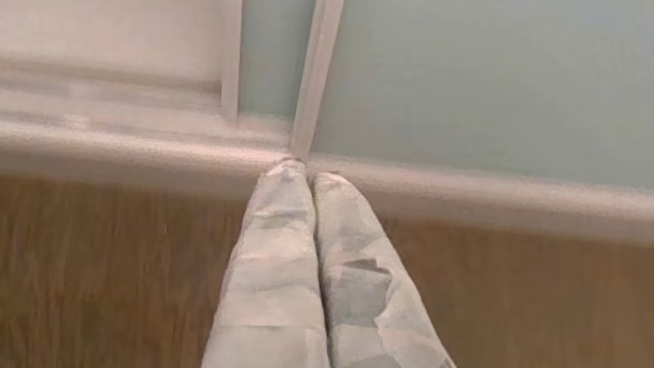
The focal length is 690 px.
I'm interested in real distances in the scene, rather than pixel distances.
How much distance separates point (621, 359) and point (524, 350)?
112 millimetres

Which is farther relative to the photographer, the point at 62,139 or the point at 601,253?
the point at 601,253

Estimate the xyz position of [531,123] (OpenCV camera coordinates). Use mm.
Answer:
(192, -56, 690)

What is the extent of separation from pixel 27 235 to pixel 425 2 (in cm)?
50.3

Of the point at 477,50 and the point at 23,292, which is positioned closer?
the point at 477,50

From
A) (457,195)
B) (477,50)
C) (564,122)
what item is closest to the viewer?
(477,50)

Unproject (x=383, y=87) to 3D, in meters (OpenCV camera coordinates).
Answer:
(0.049, -0.086, 0.646)

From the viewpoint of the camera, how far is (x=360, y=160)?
756mm

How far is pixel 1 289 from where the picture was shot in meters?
0.72

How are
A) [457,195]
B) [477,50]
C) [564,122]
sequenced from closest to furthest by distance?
1. [477,50]
2. [564,122]
3. [457,195]

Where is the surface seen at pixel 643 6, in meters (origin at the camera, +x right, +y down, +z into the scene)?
(0.234, -0.131, 0.556)

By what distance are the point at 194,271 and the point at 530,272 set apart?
1.294 ft

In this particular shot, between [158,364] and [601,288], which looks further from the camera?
[601,288]

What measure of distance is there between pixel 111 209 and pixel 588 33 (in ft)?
1.72

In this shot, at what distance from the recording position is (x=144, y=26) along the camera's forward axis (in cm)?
81.4

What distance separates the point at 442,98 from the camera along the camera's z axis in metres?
0.66

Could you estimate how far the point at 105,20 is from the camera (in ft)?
2.66

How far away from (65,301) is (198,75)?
0.976 feet

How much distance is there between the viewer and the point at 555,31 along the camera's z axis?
57.9cm

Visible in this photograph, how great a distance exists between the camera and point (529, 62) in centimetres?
61.3

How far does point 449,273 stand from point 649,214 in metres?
0.23

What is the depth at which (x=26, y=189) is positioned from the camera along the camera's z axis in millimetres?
780

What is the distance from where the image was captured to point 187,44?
0.81 m
